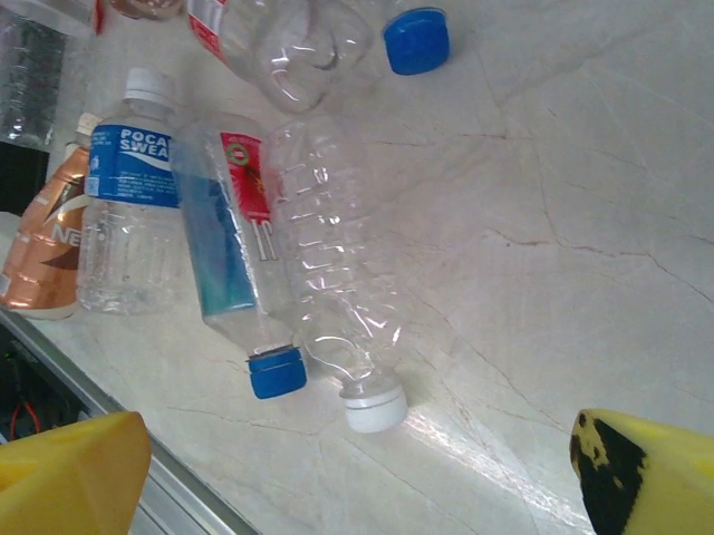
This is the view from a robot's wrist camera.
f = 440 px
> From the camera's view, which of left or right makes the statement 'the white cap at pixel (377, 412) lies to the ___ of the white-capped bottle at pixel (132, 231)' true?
right
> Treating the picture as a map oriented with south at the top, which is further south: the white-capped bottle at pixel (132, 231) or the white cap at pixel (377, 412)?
the white-capped bottle
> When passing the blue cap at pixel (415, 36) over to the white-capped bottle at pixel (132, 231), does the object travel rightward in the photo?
no
